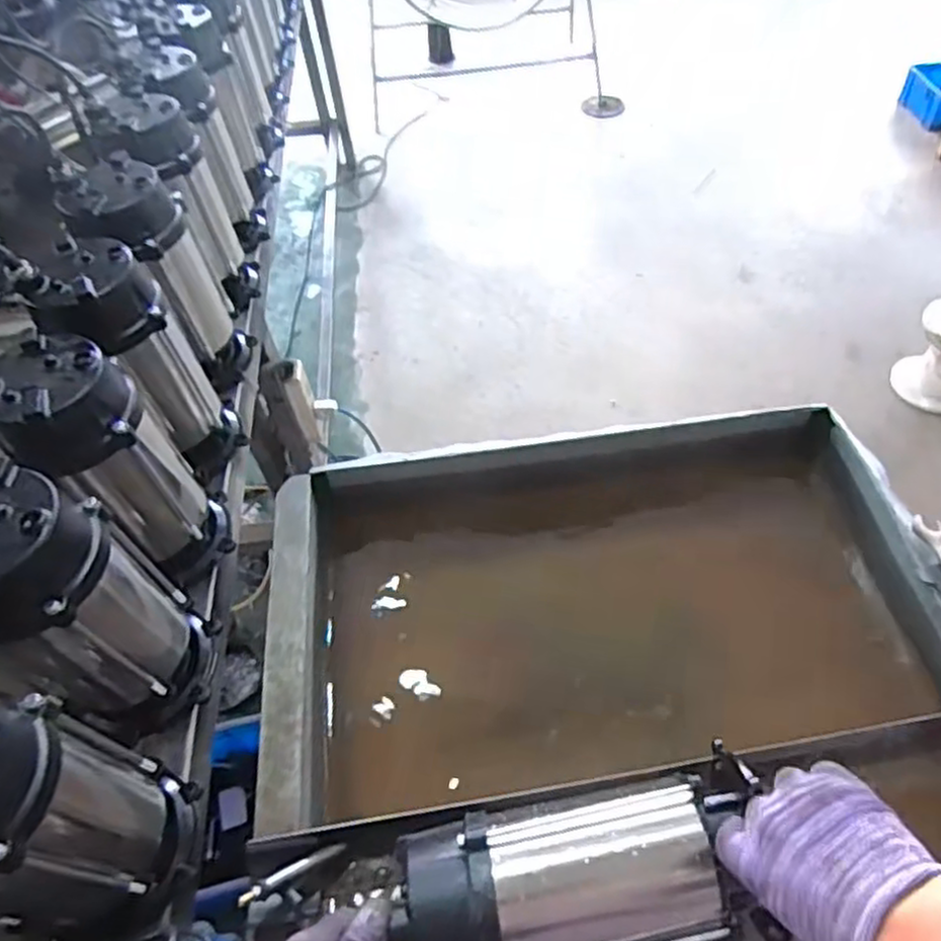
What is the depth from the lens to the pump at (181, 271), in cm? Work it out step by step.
Edge pixels: (60, 153), (251, 359)
Actual size parallel to the image plane ≈ 35.6 cm
Size in pixels = sqrt((251 - 60)^2 + (359 - 153)^2) = 281 px
Focal length ≈ 720 px
Distance = focal length * actual size / size in pixels = 720 * 35.6 / 281 = 91.2 cm
